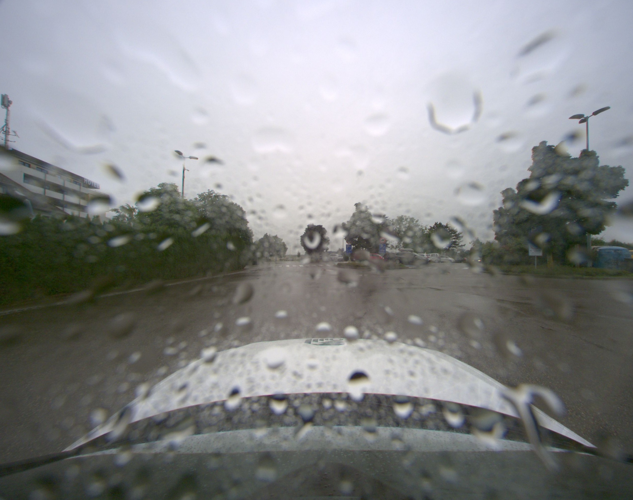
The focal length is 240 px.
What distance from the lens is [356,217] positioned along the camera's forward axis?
23552 millimetres

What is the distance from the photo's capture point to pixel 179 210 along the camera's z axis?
17294 mm

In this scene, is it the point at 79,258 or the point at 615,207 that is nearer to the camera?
the point at 79,258

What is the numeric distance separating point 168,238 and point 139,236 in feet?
6.26

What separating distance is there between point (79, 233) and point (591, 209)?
23.0 metres

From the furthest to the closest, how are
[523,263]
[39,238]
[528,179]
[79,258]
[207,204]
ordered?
1. [207,204]
2. [523,263]
3. [528,179]
4. [79,258]
5. [39,238]

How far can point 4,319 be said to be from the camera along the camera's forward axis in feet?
22.7

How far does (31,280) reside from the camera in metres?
7.56

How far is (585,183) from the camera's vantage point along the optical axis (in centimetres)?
1279

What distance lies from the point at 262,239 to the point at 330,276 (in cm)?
4590

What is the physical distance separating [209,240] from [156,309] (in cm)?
614

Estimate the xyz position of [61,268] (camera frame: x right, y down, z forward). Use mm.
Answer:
(-9158, 702, 8373)

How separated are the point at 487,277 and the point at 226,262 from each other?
17981 millimetres

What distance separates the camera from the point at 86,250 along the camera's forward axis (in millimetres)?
9144

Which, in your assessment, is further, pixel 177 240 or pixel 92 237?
pixel 177 240

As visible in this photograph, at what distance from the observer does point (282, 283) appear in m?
11.8

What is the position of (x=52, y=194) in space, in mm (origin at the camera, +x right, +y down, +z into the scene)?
(-53671, -10715, 47347)

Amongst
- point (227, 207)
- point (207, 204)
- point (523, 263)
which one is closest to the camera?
point (523, 263)

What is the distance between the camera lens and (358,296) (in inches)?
309

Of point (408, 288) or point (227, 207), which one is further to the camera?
point (227, 207)

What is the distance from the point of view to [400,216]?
7444cm

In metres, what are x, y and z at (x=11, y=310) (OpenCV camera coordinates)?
(-8.94, 1.75, 6.83)

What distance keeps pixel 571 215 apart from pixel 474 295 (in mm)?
10207
